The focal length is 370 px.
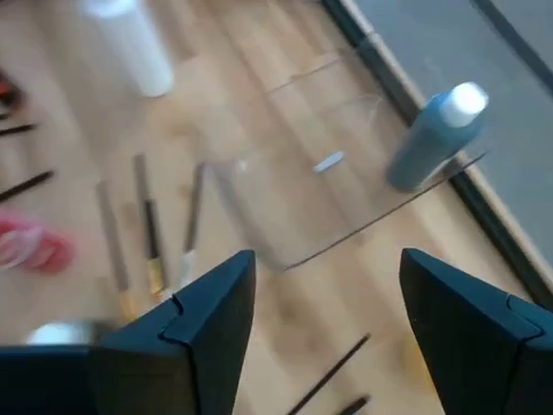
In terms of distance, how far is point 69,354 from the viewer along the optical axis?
0.118ft

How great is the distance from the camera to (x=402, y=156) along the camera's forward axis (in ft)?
1.230

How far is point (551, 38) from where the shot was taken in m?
1.488

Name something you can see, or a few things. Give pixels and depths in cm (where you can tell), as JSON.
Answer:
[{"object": "grey bottle", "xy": [434, 131], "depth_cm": 30.7}, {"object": "clear plastic box", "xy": [315, 197]}]

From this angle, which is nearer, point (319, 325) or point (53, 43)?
point (319, 325)

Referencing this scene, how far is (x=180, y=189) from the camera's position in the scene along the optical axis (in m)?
0.440

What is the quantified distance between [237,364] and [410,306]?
0.153 ft

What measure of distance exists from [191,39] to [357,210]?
1.023ft

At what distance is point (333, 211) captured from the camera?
16.89 inches

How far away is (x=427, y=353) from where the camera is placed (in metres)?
0.088

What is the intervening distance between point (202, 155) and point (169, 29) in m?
0.190

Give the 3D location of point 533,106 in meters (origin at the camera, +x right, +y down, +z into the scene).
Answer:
(1.016, -0.398, 1.399)

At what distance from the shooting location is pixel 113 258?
0.419m

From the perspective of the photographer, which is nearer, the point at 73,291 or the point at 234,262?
the point at 234,262

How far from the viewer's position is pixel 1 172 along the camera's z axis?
1.476 ft

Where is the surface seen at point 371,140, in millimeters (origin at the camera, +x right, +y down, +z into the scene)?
(117, -83, 453)

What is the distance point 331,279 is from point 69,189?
31.4 centimetres

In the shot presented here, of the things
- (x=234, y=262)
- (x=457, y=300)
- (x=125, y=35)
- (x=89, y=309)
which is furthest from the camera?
(x=89, y=309)
